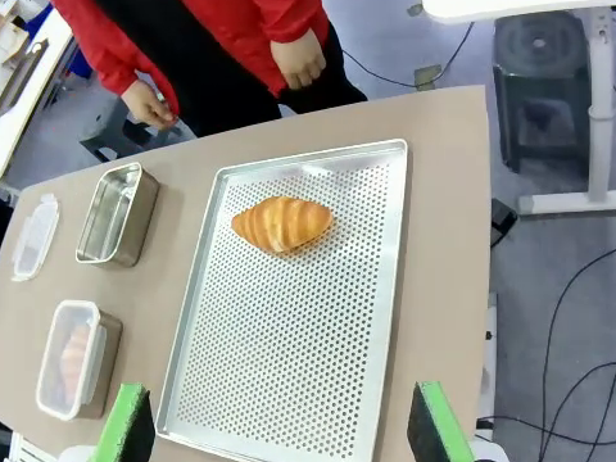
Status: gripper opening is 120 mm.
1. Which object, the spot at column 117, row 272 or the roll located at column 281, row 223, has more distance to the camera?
the spot at column 117, row 272
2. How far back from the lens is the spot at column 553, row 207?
1.24 m
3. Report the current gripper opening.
The gripper opening is 120 mm.
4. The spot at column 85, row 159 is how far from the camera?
2.66 m
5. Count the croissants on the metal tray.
There is one croissant on the tray.
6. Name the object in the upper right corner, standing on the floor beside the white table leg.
A dark plastic stool
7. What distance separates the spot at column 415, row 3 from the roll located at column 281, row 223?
1.84 m
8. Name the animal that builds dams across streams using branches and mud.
The beaver
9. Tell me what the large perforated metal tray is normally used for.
Baking or holding food
